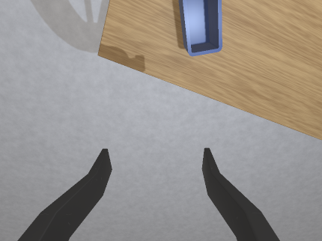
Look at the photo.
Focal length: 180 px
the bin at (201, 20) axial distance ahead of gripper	345 millimetres
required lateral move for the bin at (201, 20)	right
